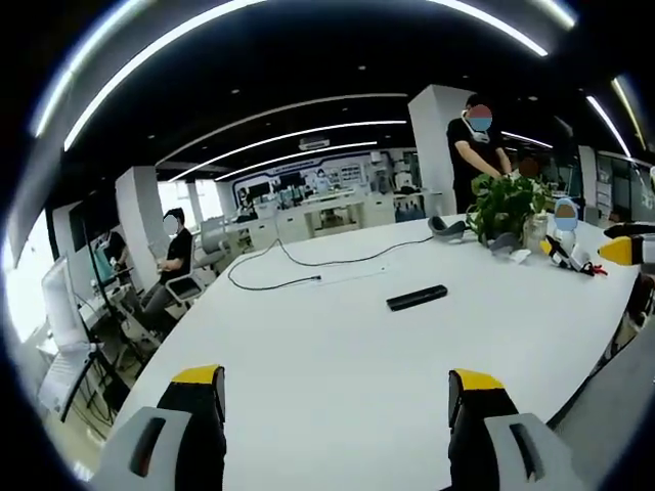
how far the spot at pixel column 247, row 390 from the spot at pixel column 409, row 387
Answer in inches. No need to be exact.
About 10 inches.

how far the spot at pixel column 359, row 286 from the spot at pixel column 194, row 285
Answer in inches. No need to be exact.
About 65 inches.

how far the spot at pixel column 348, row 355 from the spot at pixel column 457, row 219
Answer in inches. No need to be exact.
About 38 inches.

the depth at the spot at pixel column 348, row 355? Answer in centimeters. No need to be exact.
The depth is 35 centimeters.

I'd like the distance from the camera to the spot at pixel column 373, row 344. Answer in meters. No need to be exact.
The spot at pixel column 373, row 344 sits about 0.36 meters away.

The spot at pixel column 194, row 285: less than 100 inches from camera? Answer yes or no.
yes

